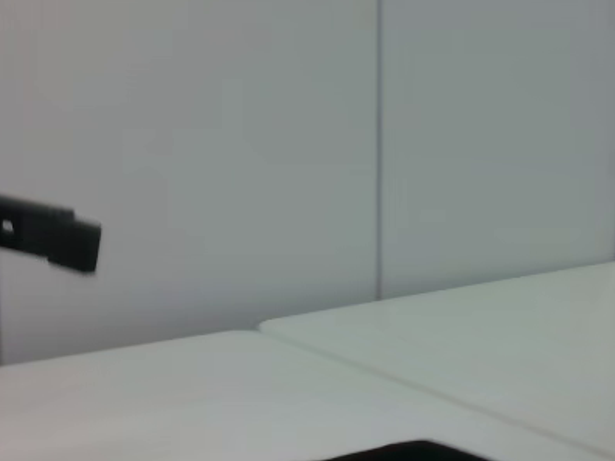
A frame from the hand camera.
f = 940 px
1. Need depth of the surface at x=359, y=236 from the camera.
Approx. 103.1 centimetres
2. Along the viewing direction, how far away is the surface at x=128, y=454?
Approx. 59.2 centimetres
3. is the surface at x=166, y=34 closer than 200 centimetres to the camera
Yes
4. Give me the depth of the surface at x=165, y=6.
Approx. 87.9 centimetres
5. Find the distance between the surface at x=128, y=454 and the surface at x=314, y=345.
Approx. 28.3 centimetres
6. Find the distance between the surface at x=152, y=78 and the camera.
Approx. 88.2 centimetres
